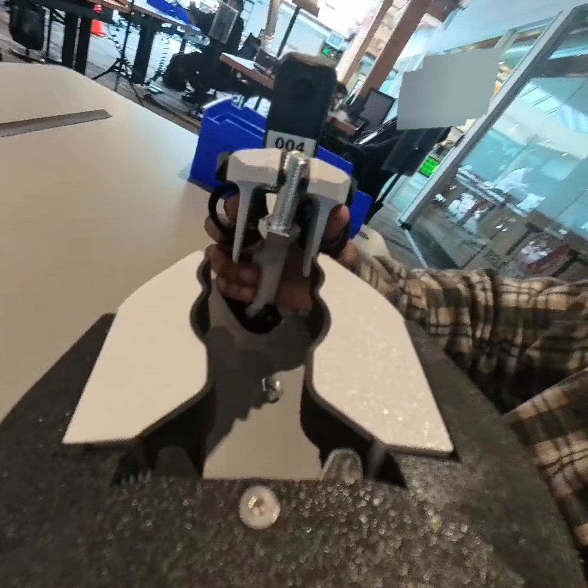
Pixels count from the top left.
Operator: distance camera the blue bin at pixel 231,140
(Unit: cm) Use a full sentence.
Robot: In this image, the depth of the blue bin at pixel 231,140 is roughly 46 centimeters.
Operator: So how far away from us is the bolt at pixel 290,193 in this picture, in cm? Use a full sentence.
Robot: From where the picture was taken, the bolt at pixel 290,193 is about 13 centimeters away.
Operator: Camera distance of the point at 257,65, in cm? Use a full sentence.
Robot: Along the camera's viewing axis, the point at 257,65 is 159 centimeters out.
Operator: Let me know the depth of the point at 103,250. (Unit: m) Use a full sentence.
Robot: In this image, the depth of the point at 103,250 is roughly 0.28 meters.
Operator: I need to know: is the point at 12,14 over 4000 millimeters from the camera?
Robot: No.
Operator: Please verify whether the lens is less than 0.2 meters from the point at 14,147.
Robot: No.
